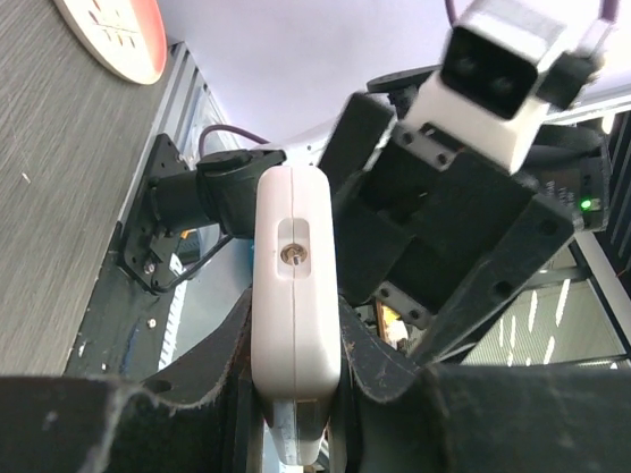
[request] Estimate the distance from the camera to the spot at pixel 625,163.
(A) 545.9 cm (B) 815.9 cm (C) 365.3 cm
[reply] C
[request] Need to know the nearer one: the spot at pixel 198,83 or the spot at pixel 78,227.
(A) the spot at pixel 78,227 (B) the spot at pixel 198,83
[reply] A
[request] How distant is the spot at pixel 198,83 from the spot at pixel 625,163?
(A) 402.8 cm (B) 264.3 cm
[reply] A
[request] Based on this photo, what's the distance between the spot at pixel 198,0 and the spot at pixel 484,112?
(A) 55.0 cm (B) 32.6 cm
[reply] A
